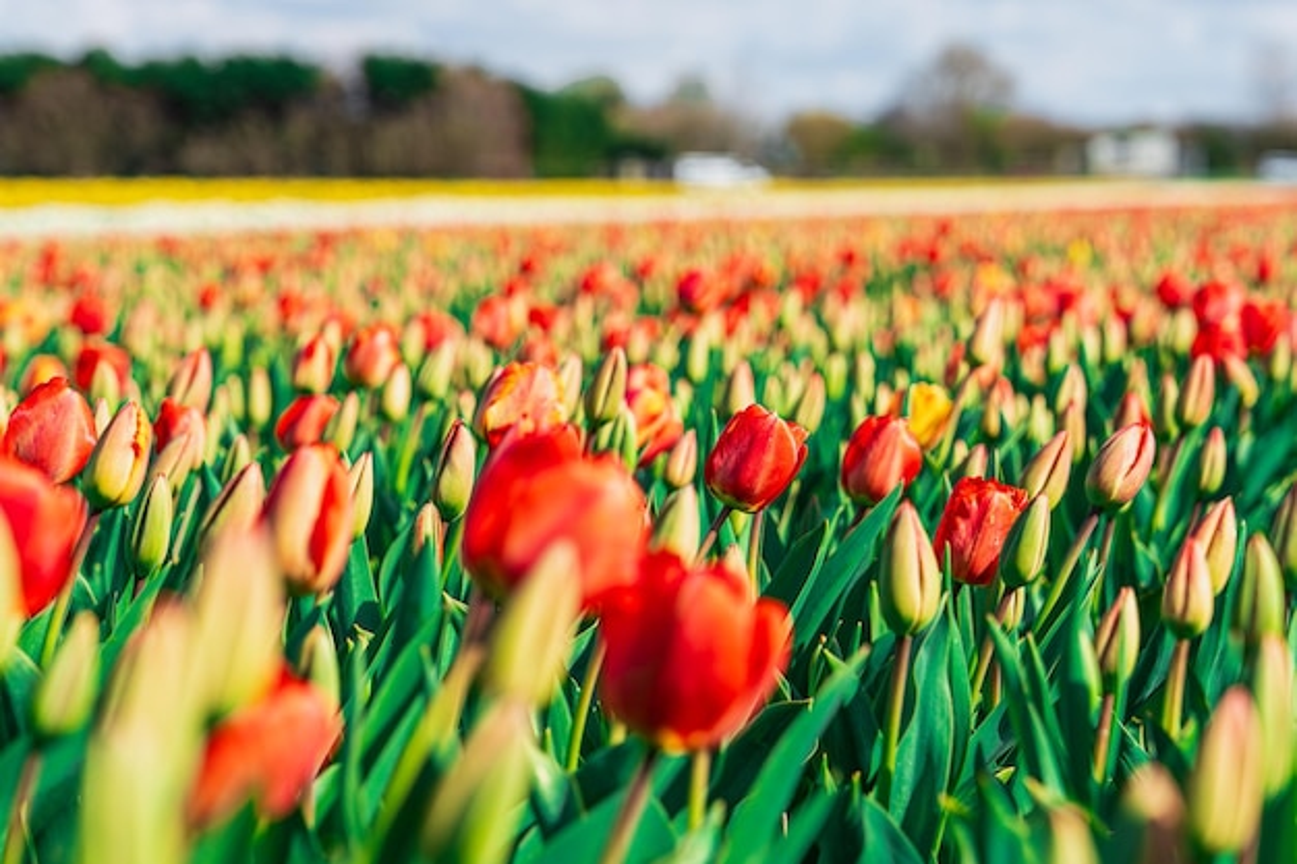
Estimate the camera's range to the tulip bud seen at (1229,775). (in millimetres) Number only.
709
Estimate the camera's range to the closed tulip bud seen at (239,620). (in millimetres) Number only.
675
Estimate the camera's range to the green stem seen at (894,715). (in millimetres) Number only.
950
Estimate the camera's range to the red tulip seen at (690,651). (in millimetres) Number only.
721
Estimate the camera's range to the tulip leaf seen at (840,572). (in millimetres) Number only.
1069
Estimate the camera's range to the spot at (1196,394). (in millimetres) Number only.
1460
